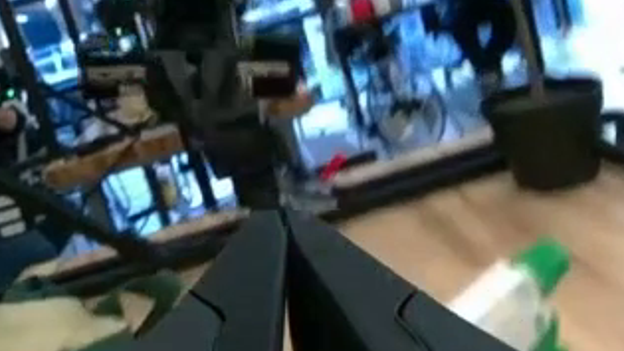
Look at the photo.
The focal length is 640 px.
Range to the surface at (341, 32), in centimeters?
approx. 423.8 centimeters
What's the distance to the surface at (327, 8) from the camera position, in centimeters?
approx. 428.2 centimeters
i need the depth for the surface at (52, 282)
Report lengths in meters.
approx. 0.768 meters
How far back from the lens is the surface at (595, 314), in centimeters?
approx. 47.4 centimeters
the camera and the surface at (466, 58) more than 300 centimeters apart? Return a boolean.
true
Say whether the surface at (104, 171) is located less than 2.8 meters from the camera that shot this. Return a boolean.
true
